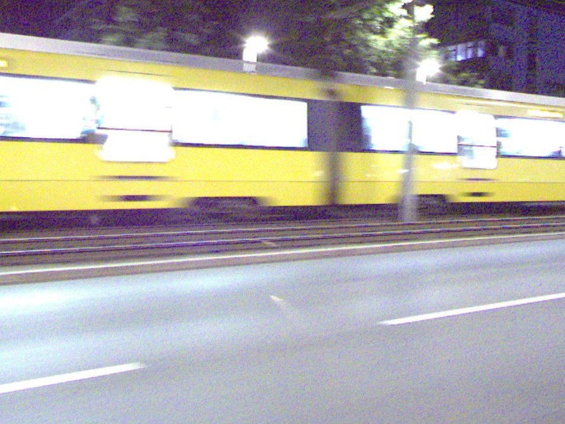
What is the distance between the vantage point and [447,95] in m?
19.0

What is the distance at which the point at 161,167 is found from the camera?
42.8 ft

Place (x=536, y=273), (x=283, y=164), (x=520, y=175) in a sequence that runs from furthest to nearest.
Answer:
(x=520, y=175)
(x=283, y=164)
(x=536, y=273)

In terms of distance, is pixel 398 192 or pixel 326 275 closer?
pixel 326 275

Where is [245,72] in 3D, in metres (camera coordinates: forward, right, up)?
(14.41, -0.86, 3.09)

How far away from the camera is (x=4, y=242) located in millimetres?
9517

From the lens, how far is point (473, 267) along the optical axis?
31.0 feet

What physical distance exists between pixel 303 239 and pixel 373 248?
61.6 inches

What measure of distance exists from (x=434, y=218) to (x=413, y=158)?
91.2 inches

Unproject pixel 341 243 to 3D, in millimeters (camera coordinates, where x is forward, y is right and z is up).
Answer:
(10275, 884, -460)

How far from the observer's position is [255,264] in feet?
27.8

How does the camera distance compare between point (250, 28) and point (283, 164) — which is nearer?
point (283, 164)

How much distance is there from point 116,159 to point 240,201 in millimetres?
3391

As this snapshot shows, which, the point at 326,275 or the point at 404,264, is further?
the point at 404,264

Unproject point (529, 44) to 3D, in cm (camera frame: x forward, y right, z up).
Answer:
(7389, 2647, 1773)

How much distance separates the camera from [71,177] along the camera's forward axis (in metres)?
11.8

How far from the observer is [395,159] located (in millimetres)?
17637

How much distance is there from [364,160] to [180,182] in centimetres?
558

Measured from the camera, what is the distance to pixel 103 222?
12.8 m

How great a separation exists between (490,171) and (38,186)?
14.0 meters

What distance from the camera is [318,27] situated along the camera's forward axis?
124 feet

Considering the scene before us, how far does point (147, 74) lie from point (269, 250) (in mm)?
5455

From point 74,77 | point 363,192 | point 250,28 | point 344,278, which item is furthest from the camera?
point 250,28
